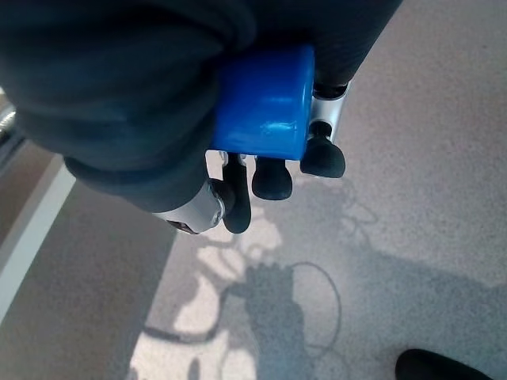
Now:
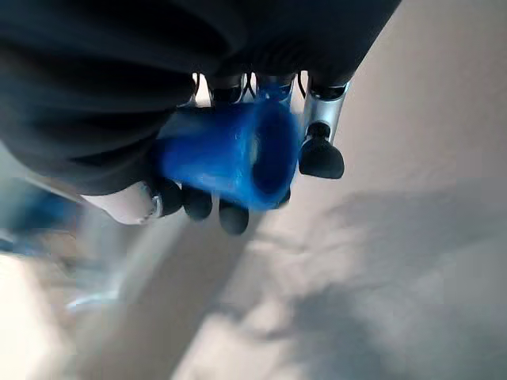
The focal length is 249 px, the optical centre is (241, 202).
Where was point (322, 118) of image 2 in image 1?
on the gripper
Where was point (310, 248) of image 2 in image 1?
hidden
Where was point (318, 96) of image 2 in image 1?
on the gripper
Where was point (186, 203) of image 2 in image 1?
on the gripper
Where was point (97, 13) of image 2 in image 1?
on the gripper
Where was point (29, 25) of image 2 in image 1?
on the gripper
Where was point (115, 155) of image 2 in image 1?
on the gripper
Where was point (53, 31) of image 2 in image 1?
on the gripper
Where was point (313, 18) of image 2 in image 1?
on the gripper
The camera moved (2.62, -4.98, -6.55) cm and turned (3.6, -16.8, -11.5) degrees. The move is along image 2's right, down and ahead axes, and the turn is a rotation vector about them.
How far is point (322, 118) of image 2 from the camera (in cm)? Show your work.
Match in image 1: it moves with the camera, so can't triangulate
Depth ≈ 13.3 cm
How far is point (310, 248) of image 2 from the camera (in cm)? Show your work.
Match in image 1: hidden, so can't triangulate
Depth ≈ 43.3 cm
